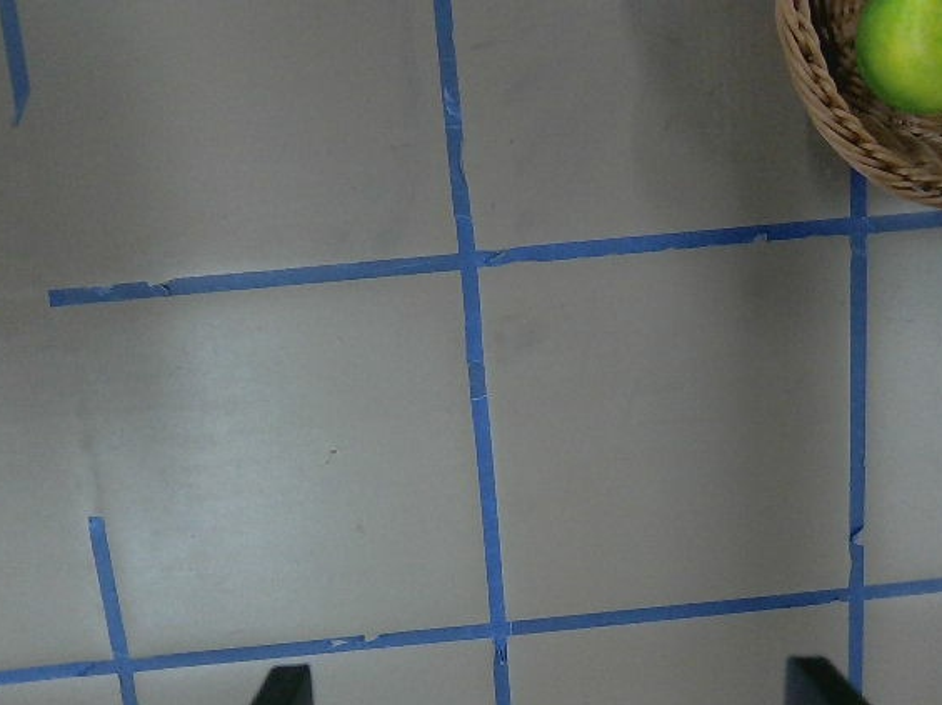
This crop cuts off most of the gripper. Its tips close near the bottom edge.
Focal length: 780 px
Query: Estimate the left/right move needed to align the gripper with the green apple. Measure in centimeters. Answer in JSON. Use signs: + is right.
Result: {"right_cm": 20.4}
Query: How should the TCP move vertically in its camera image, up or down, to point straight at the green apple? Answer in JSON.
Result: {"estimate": "up"}
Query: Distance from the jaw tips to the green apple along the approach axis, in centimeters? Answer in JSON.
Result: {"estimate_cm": 23.7}
